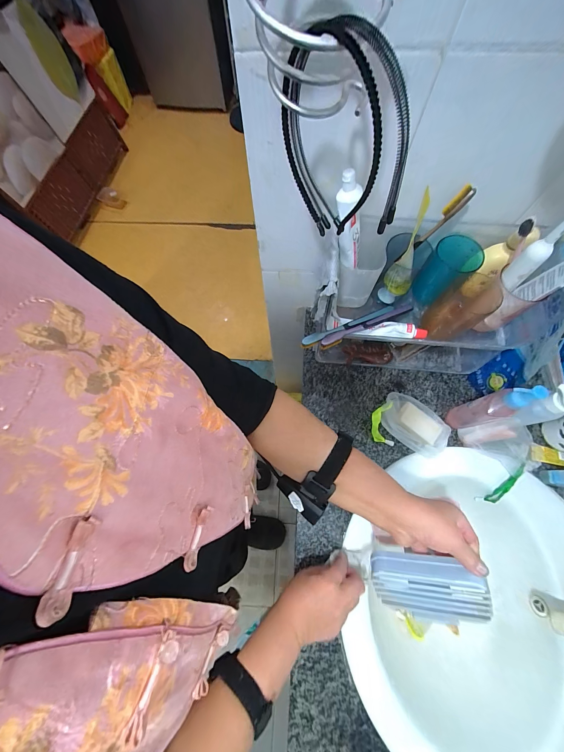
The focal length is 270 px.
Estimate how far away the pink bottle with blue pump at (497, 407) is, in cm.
44.7
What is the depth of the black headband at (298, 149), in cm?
23.2
